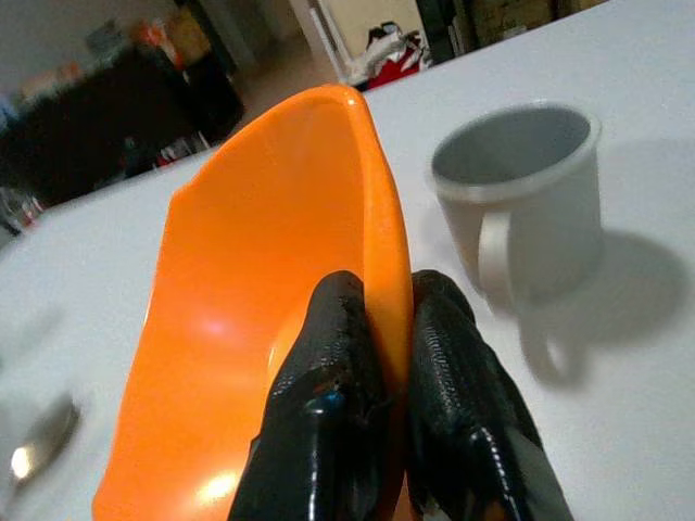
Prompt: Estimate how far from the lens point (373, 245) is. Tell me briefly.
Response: About 3.2 in.

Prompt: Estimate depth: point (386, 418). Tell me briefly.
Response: Maybe 2.5 in.

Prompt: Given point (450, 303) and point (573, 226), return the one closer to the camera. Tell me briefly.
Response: Point (450, 303) is closest.

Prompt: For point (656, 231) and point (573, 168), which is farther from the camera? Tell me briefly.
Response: It's point (656, 231).

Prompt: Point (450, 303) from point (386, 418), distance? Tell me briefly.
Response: I get 0.9 in.

